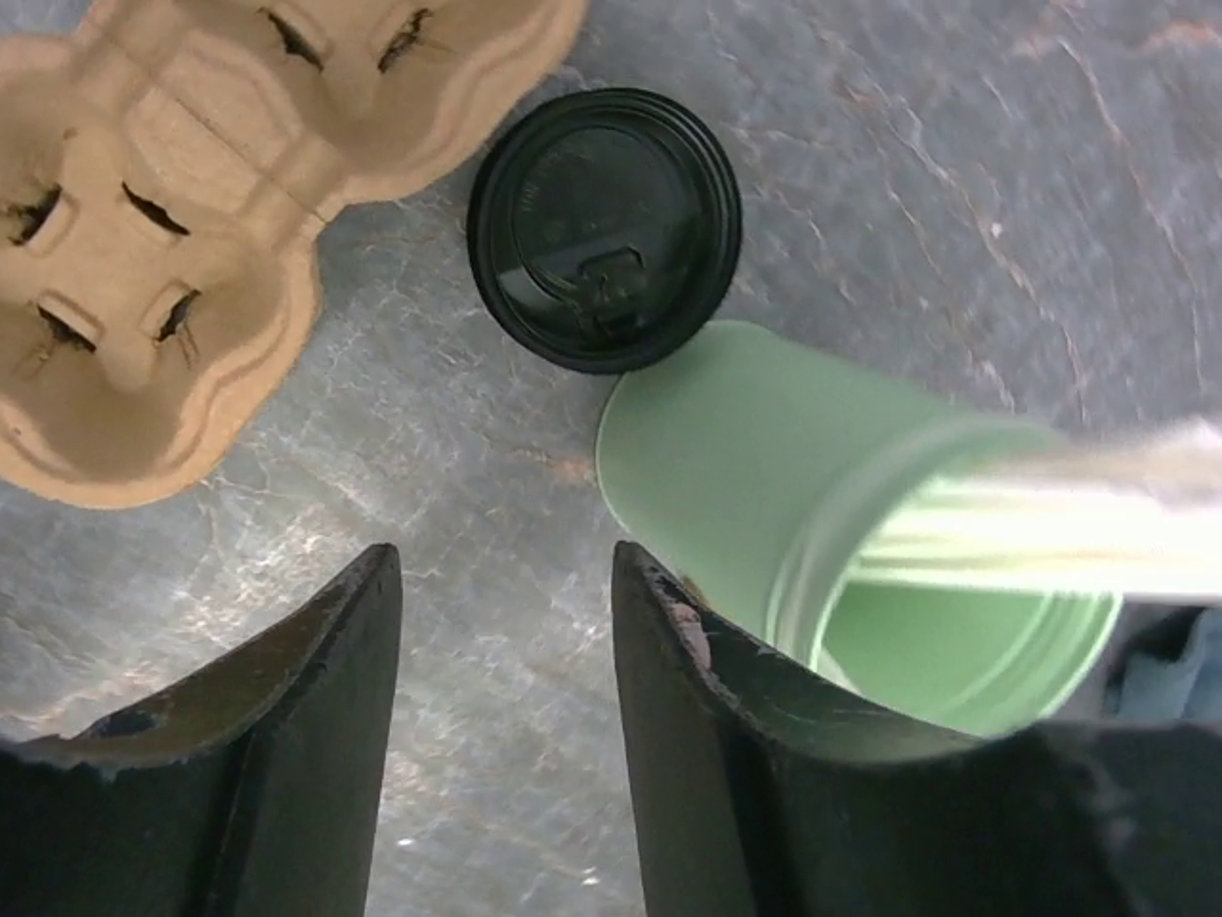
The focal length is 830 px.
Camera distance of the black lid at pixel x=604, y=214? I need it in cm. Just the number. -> 28.3
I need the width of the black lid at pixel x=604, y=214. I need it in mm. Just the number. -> 94
